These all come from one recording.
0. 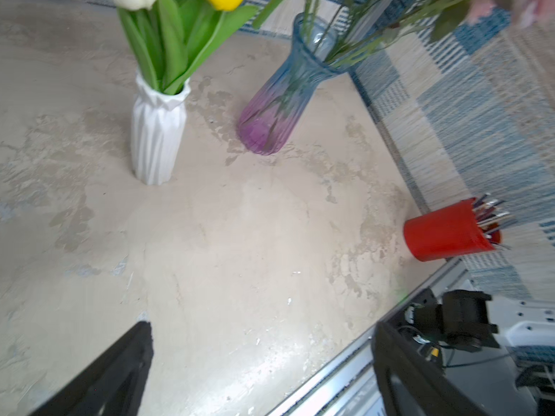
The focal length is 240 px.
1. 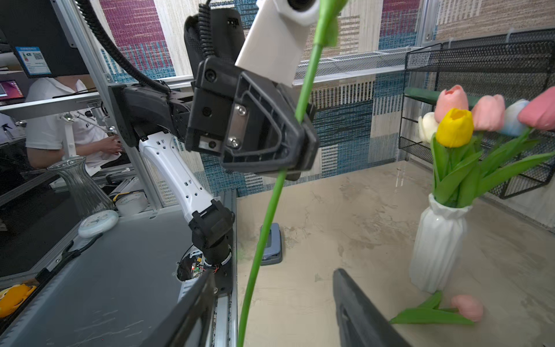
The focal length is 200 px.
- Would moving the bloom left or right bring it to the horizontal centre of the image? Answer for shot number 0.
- left
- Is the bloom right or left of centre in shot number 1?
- right
